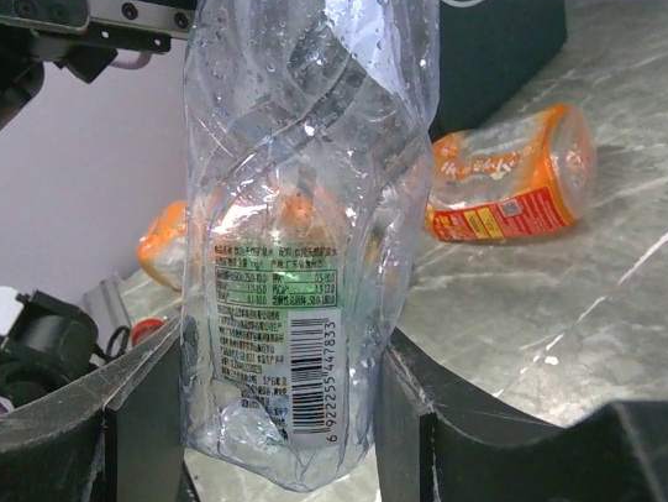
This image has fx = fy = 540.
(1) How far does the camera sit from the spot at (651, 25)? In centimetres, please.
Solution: It's 60.4 centimetres away.
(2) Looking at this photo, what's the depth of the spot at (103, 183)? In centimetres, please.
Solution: Roughly 69.1 centimetres from the viewpoint.
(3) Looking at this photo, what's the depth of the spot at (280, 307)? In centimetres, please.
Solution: Approximately 11.1 centimetres.
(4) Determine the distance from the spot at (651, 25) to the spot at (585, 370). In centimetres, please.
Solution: It's about 45.2 centimetres.
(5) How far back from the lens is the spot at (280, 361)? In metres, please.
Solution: Maybe 0.112 metres.
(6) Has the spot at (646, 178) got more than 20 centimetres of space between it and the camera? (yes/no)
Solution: yes
